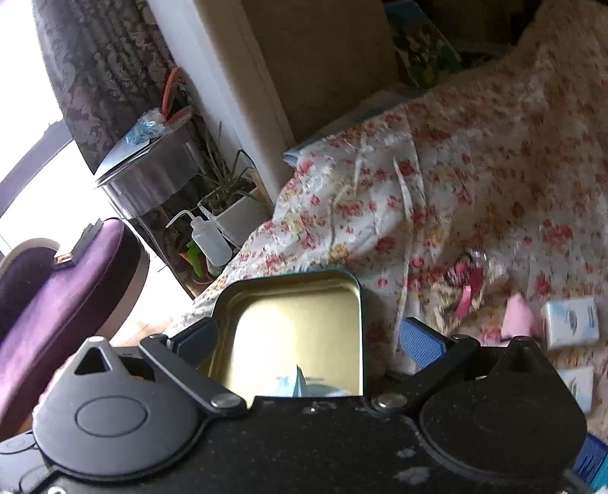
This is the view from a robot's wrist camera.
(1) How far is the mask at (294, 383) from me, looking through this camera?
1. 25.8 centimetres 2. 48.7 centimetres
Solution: 1.
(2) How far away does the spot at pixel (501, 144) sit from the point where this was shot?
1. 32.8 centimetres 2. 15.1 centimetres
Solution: 1.
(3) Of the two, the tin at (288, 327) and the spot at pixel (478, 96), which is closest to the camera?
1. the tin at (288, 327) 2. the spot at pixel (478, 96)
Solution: 1.
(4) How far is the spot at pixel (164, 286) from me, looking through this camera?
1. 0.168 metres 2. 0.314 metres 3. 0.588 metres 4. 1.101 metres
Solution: 4.
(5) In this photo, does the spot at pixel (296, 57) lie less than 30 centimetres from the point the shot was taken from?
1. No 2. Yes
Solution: 1.
